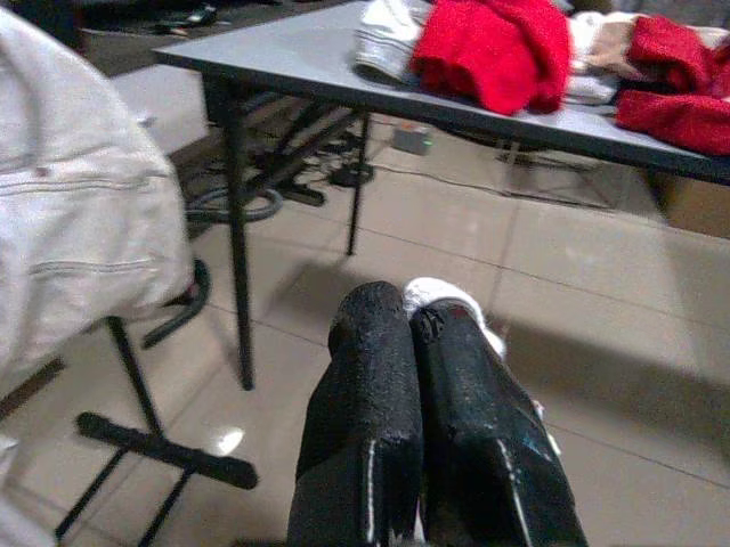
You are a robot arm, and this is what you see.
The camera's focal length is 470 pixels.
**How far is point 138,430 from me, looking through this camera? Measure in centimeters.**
88.8 cm

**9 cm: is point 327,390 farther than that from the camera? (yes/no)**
no

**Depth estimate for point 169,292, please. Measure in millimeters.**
597 mm

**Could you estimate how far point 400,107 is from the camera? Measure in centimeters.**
55.6 cm

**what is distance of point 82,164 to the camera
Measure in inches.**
17.3 in

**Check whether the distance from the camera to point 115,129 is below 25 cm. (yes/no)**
no

